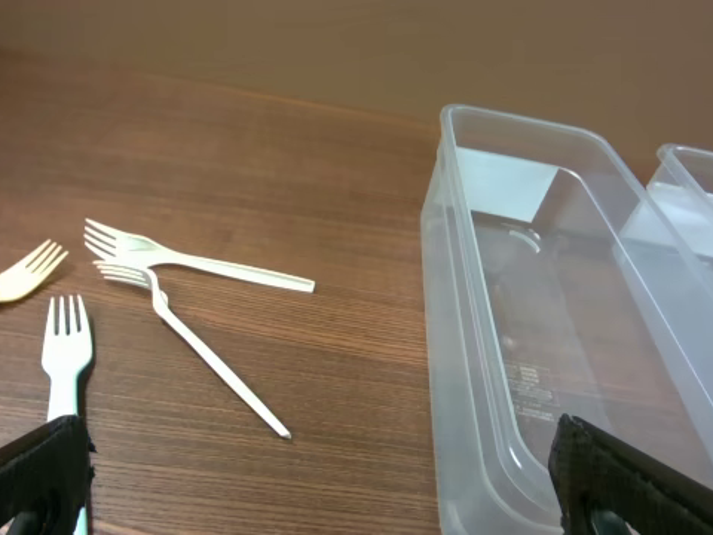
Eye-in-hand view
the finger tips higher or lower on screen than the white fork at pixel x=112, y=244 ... lower
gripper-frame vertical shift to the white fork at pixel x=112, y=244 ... down 64 millimeters
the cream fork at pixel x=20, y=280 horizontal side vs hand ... left
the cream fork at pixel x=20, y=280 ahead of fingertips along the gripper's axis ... 200 millimeters
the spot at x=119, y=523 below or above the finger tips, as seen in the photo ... below
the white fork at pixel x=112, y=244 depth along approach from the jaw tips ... 248 millimeters
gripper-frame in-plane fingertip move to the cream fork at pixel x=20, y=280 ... left 193 millimeters; down 69 millimeters
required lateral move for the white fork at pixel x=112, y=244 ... left
